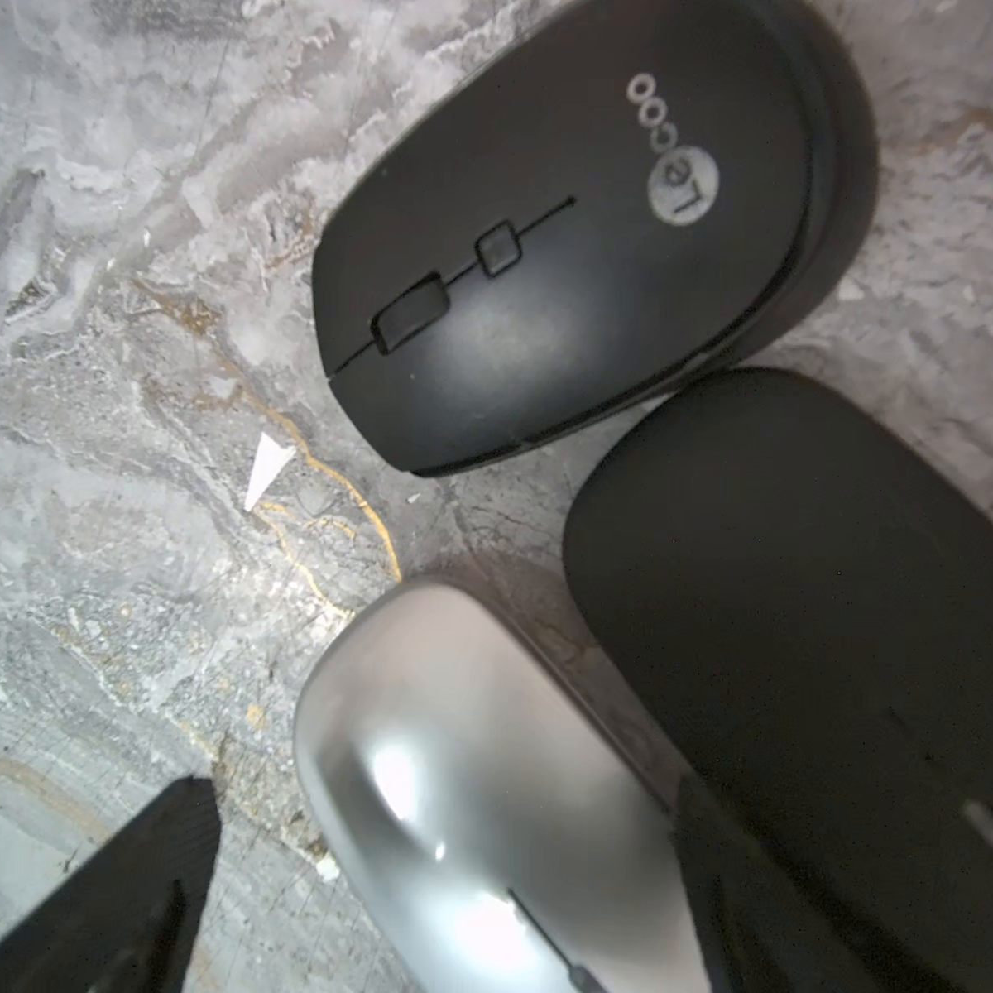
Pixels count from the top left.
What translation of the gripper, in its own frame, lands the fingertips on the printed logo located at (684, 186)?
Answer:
right 3.2 cm, then up 8.8 cm, then forward 2.4 cm
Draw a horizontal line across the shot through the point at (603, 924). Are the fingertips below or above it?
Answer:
above
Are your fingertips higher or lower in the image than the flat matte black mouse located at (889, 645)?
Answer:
lower
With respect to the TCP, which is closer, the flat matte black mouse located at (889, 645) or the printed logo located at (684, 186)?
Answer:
the flat matte black mouse
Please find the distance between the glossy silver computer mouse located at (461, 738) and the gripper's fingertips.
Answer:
~1.2 cm
